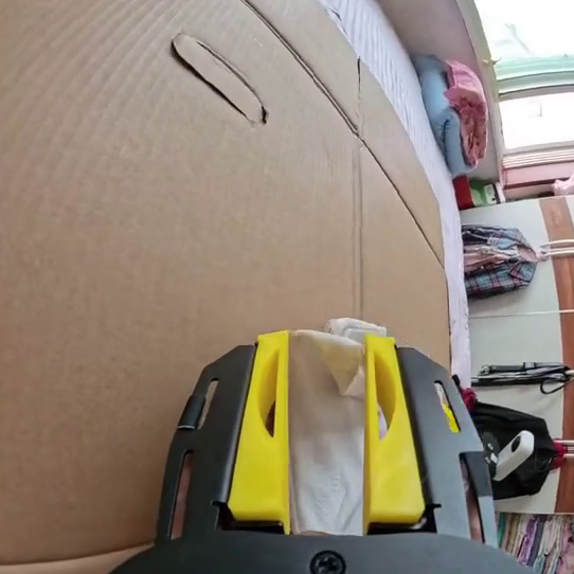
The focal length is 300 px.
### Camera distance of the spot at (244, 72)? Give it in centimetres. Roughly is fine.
40 cm

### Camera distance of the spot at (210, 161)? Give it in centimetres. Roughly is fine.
34 cm

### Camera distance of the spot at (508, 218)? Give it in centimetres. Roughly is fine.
318 cm

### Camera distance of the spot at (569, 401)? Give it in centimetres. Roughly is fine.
208 cm

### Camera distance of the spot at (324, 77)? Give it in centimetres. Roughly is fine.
62 cm

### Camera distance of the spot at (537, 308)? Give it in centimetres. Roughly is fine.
266 cm

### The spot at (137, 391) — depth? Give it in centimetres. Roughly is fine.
23 cm

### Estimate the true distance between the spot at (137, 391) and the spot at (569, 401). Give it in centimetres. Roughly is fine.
380 cm

